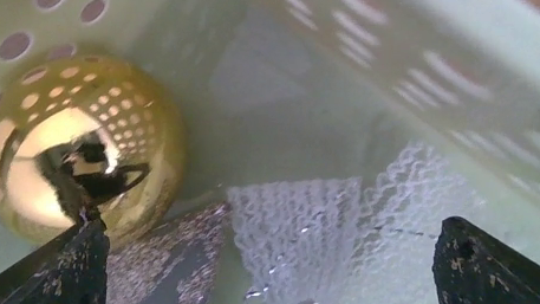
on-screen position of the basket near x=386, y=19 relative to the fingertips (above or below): above
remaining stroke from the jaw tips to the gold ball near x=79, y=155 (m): 0.014
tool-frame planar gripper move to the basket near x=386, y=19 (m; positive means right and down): [0.014, -0.054]
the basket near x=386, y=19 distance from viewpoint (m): 0.058
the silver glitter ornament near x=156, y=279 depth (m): 0.120
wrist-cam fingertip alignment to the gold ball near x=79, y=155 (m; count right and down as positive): [-0.042, -0.014]
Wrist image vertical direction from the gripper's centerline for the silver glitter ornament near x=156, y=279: down
